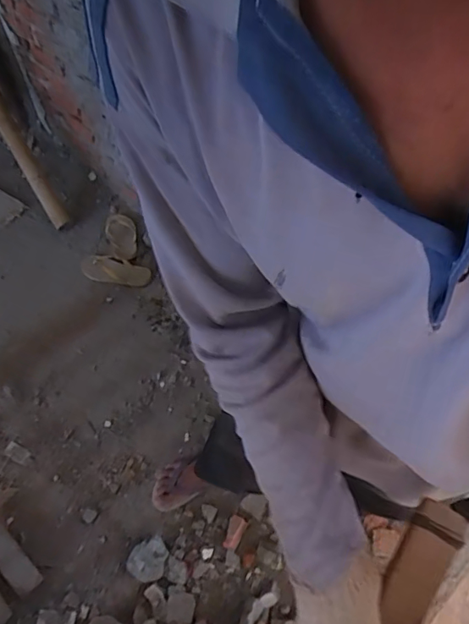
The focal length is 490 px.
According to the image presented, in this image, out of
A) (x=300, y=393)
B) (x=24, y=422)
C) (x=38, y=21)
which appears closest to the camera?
(x=300, y=393)

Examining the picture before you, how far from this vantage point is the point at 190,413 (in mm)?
1343

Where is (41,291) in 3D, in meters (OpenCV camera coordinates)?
(-0.654, -0.070, 1.669)

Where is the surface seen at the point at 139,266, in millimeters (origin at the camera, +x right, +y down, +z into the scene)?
(-316, -150, 1639)

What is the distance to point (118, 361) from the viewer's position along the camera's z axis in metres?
1.45

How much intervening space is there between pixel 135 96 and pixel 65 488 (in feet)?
3.96

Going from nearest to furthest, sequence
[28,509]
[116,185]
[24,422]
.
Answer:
[28,509], [24,422], [116,185]

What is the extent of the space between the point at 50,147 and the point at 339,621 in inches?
76.92

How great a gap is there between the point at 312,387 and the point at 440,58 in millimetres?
291

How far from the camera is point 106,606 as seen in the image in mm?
1096

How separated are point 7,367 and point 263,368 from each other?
1.25m

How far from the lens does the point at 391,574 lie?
0.37 metres

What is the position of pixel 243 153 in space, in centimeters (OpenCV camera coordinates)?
(0.4, -7.5, 23.3)

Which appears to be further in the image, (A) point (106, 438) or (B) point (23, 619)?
(A) point (106, 438)

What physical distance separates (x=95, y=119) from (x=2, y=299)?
649 mm

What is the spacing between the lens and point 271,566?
1104 mm

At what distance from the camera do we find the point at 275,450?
0.38 m

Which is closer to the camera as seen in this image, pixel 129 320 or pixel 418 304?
pixel 418 304

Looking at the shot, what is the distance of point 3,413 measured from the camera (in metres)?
1.35

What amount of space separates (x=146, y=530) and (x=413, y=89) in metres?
1.19

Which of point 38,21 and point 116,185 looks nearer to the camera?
point 38,21

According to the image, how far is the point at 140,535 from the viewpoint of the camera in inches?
45.63

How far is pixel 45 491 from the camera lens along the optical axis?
124.6 cm
